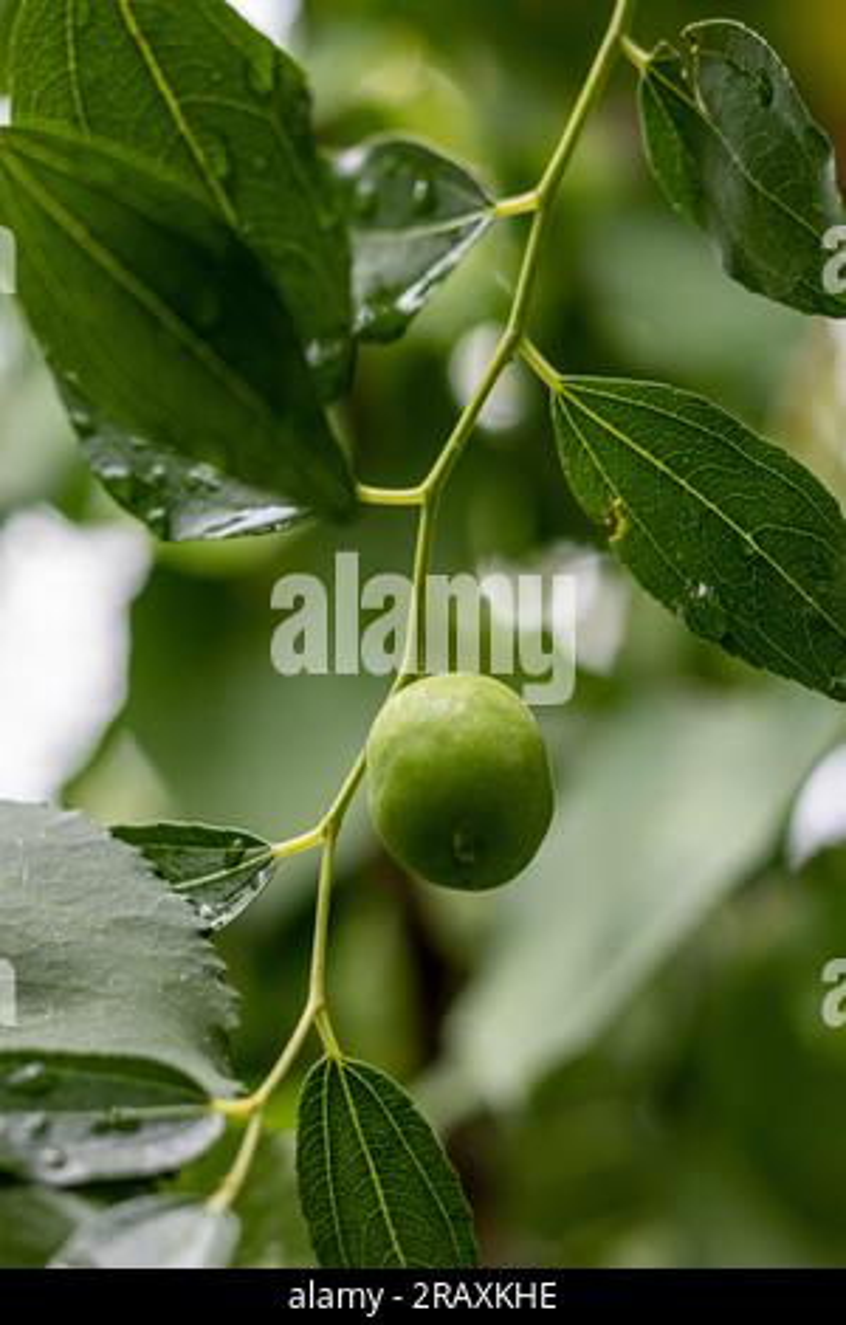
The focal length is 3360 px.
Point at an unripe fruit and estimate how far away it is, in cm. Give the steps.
Position in the image: (461, 782)
Opposite edges: (435, 678), (480, 889)
Size in pixels = sqrt((480 - 435)**2 + (889 - 678)**2) = 216 px
Real size ~ 2.3 cm
Depth = focal length * real size / size in pixels = 3360 * 2.3 / 216 = 35.8 cm
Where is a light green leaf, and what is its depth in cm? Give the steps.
Position in the image: (376, 1176)
Opposite edges: (317, 1067), (427, 1267)
Size in pixels = sqrt((427 - 317)**2 + (1267 - 1067)**2) = 228 px
Real size ~ 2.4 cm
Depth = focal length * real size / size in pixels = 3360 * 2.4 / 228 = 35.4 cm
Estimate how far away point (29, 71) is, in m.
0.37
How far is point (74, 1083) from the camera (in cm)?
33.7
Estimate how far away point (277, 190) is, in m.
0.37
